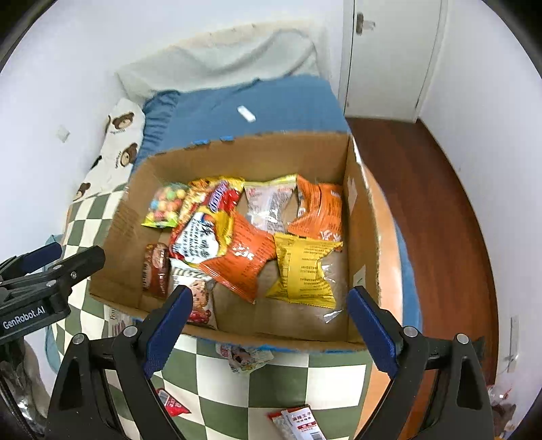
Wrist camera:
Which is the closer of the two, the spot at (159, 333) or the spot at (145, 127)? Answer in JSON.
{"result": "spot at (159, 333)"}
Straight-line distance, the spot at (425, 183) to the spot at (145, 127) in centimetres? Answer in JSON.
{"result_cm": 205.1}
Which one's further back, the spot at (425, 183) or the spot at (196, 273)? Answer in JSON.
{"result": "spot at (425, 183)"}
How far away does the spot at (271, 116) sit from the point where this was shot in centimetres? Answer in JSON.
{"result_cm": 98.1}
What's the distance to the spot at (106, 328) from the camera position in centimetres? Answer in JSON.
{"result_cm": 28.2}
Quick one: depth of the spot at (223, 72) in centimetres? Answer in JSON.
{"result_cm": 112.2}
